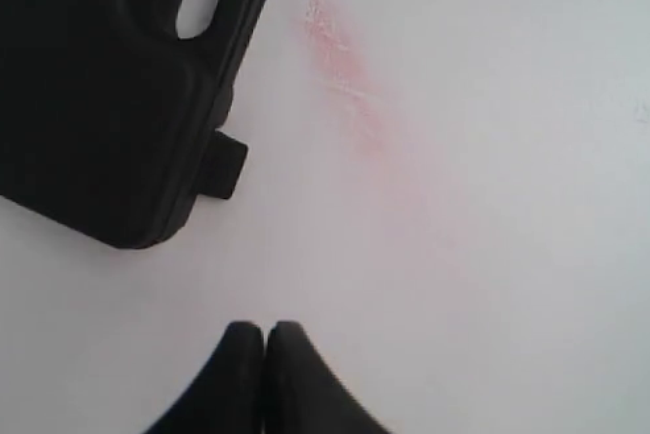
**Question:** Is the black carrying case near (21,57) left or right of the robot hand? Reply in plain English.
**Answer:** Compared with the jaws, the black carrying case near (21,57) is off to the left.

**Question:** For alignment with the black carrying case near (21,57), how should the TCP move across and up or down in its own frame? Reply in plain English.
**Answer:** In the gripper's frame, pointing the fingers straight at the black carrying case near (21,57) calls for a shift of 3.7 inches to the left and 1.7 inches up.

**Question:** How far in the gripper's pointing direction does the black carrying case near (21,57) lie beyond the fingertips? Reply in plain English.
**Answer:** The gripper's remaining advance to be level with the black carrying case near (21,57) is 6.7 inches.

